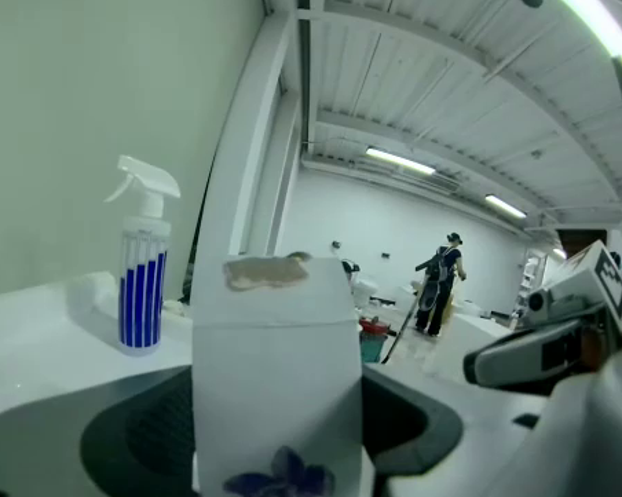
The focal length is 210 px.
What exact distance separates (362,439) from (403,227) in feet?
14.875

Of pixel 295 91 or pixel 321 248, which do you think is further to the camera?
pixel 321 248

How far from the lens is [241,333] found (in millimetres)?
67

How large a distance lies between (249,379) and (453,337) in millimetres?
2607

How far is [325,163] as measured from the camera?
3.829m

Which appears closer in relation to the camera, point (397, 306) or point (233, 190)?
point (233, 190)

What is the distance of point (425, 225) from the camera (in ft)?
13.714

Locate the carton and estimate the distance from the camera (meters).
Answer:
(278,339), 0.069 meters

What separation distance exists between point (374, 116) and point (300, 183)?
1830 millimetres

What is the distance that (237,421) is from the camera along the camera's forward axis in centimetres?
5.4

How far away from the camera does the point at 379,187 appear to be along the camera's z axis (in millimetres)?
4103

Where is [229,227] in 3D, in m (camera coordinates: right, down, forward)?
(-0.439, -0.117, 1.065)

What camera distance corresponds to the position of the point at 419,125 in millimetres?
2539

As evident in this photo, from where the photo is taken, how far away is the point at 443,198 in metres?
3.865

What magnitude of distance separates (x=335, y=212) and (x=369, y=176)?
0.934 meters

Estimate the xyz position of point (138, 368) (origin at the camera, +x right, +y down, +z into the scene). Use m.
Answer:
(-0.204, 0.144, 0.174)

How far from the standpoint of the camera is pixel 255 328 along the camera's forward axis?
2.72 inches
